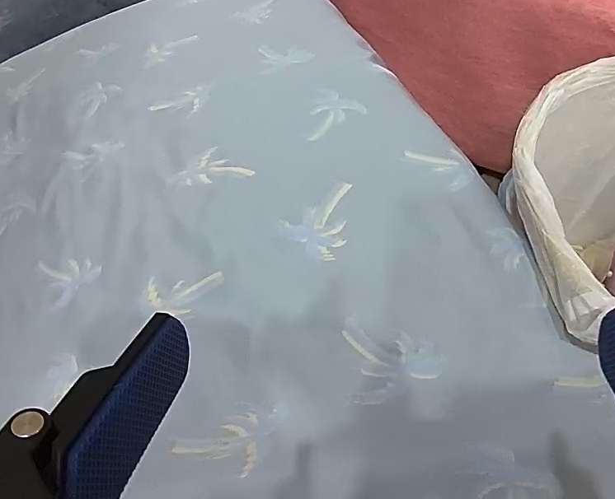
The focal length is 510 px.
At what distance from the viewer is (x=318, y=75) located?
366 millimetres

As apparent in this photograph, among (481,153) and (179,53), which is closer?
(179,53)

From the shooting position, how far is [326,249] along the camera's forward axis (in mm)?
276

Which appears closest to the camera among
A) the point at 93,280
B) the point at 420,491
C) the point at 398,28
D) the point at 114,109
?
the point at 420,491

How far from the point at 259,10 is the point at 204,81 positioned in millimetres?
112

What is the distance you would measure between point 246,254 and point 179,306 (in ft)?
0.157

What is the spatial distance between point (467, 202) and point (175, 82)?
257 millimetres

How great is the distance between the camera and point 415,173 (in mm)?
295

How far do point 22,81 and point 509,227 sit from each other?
1.582ft

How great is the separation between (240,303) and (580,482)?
18.7cm

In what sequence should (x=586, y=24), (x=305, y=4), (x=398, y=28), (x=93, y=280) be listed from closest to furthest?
(x=93, y=280) < (x=586, y=24) < (x=305, y=4) < (x=398, y=28)

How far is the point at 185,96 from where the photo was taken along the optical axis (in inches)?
14.95

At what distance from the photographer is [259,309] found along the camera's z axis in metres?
0.262

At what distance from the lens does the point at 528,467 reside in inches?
7.51

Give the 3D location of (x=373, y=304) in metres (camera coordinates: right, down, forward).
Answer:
(0.033, 0.028, 0.253)

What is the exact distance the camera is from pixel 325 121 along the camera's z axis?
1.098ft

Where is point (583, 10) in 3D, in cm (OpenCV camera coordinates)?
(21.3, -18.4, 32.1)

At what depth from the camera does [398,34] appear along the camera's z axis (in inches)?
18.80

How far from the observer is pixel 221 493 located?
0.211m

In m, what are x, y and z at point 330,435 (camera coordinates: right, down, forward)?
(0.008, 0.084, 0.219)

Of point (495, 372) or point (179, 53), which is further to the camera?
point (179, 53)

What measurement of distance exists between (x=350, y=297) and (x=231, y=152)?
0.452 ft

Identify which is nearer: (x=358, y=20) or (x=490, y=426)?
(x=490, y=426)
